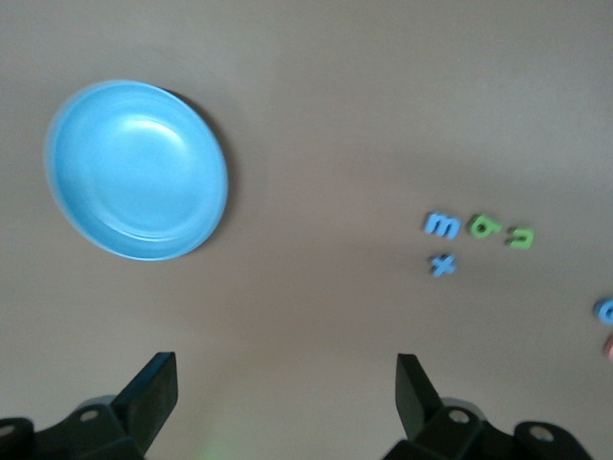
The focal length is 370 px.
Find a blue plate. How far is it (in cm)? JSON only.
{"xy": [137, 172], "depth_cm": 42.9}
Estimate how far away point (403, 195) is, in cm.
43.0
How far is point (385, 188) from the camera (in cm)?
42.8
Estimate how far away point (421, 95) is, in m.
0.40
